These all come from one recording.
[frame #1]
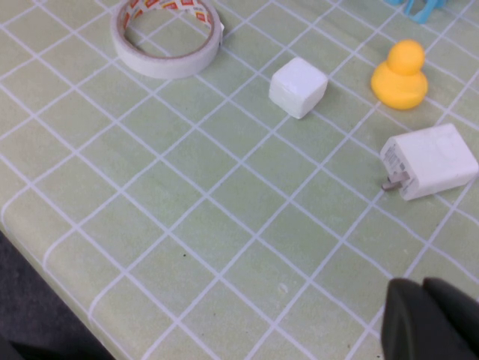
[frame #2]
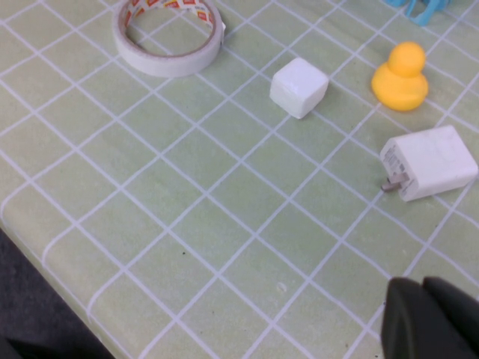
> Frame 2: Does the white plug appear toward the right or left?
right
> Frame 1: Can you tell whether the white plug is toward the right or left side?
right
